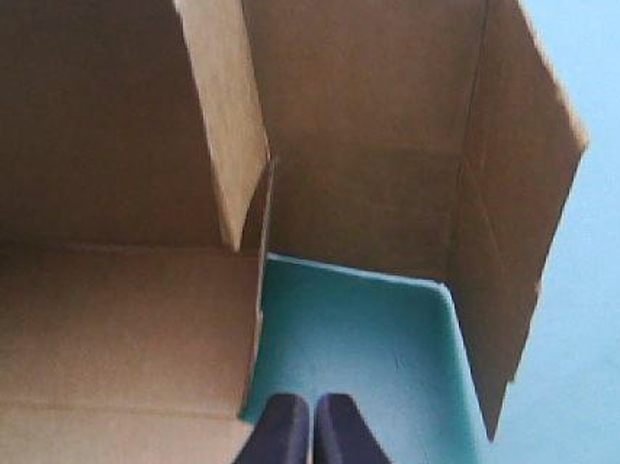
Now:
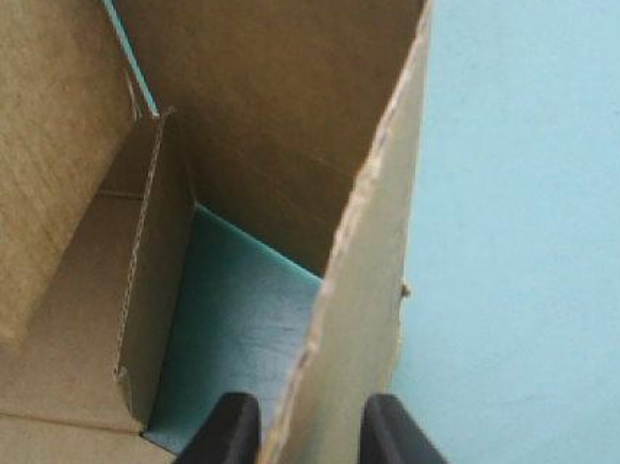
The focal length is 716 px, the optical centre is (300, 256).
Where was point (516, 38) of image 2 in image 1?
hidden
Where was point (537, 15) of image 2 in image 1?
hidden
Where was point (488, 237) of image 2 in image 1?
hidden
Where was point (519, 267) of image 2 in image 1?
hidden
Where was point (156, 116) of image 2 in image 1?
[265, 170]
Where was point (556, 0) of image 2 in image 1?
hidden
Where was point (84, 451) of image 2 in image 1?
[194, 432]
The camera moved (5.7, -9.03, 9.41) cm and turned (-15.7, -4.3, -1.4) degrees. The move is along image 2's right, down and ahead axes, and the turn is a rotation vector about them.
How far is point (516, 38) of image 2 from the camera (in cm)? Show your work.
In image 1: hidden, so can't triangulate
Depth ≈ 32.6 cm
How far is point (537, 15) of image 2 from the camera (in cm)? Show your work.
In image 1: hidden, so can't triangulate
Depth ≈ 32.9 cm
